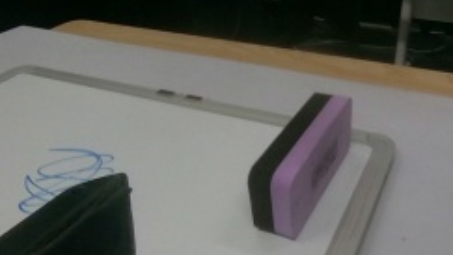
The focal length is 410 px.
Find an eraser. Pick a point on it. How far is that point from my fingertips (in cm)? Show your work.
Where the fingertips would meet: pixel (320, 190), depth ≈ 11.2 cm
Eraser: pixel (293, 172), depth ≈ 23.2 cm
Forward = object depth - fingertip depth = 23.2 - 11.2 = 12.0 cm
Right of the fingertips ≈ -0.6 cm
Down from the fingertips ≈ -0.4 cm
Straight-line distance = √(forward² + right² + down²) = √(12.0² + (-0.6)² + (-0.4)²) = 12.0 cm
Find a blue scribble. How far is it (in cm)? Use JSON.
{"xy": [81, 166], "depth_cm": 32.7}
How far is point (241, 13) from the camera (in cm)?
165.5
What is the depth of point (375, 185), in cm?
29.4
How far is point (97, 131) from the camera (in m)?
0.365
